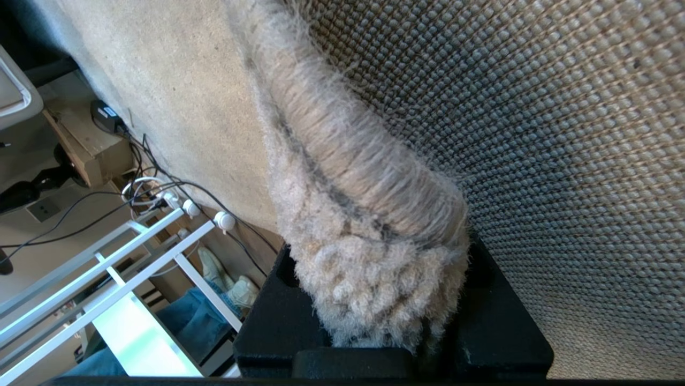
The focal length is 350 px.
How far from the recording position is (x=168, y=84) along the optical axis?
0.594 m

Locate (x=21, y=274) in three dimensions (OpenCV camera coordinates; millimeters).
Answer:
(-1195, 275, 1278)

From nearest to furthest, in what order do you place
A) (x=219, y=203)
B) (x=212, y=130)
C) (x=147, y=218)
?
(x=212, y=130), (x=219, y=203), (x=147, y=218)

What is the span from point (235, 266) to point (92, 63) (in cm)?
72.9

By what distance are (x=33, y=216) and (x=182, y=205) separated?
0.905 metres

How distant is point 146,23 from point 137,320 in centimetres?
91.7

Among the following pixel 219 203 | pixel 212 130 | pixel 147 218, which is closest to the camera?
pixel 212 130

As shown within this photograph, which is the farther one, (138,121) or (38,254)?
(38,254)

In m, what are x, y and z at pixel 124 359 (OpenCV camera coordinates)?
(-0.655, 0.479, 1.036)

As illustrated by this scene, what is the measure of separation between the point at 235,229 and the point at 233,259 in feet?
0.984

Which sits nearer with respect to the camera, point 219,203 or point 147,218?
point 219,203

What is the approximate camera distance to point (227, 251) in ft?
3.825

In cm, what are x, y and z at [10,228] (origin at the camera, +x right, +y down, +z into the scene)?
(-130.7, 10.9, 135.2)

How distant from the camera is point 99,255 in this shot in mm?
1051

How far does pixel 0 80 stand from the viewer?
2.515 feet

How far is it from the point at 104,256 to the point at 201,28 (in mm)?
986

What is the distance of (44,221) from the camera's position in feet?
4.783

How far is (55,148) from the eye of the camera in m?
1.302

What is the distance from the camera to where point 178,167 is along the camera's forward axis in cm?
88.0

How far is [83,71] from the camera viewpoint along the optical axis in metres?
0.899

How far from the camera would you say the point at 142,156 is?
1055 millimetres

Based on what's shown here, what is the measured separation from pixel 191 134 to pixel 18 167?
115.1 cm

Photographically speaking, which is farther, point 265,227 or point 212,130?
point 265,227
